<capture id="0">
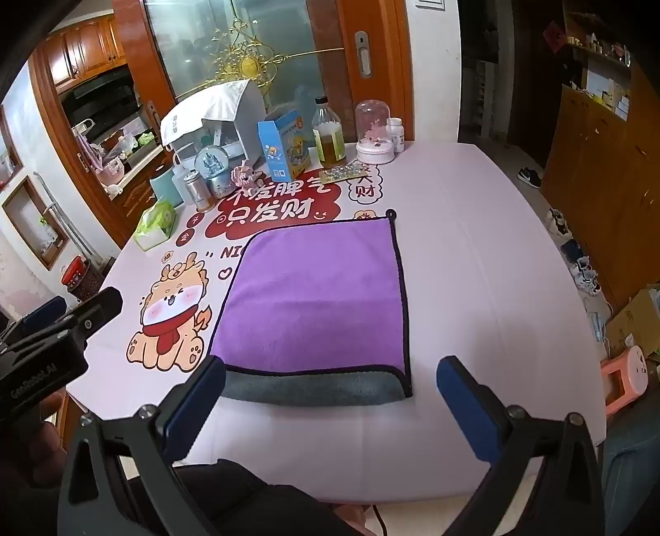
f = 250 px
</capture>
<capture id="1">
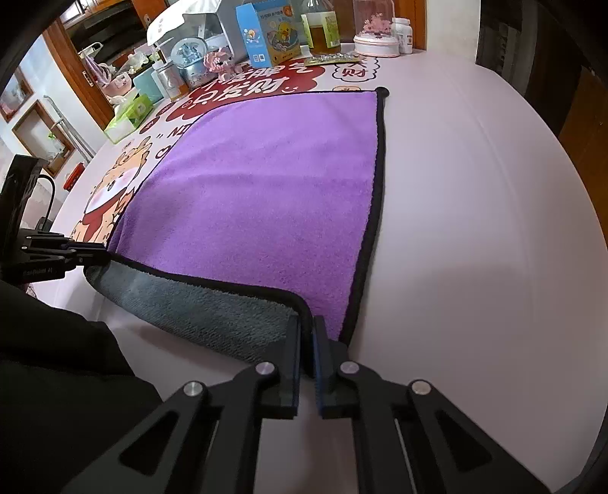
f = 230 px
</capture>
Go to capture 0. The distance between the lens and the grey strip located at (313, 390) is 28.8 cm.
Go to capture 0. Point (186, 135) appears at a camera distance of 56.4 cm.
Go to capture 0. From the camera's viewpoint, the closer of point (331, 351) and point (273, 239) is point (331, 351).
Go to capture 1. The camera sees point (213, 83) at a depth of 40.8 cm.
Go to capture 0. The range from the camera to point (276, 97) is 65.1 cm.
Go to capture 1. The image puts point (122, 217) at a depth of 23.0 cm.
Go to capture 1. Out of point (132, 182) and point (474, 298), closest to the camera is point (474, 298).
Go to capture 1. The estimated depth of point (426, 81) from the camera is 26.5 cm.
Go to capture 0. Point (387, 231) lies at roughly 44.4 cm from the camera.
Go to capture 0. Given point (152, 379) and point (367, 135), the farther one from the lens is point (367, 135).
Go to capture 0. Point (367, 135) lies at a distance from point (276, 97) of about 35.4 cm.
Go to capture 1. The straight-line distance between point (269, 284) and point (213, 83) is 55.0 cm.
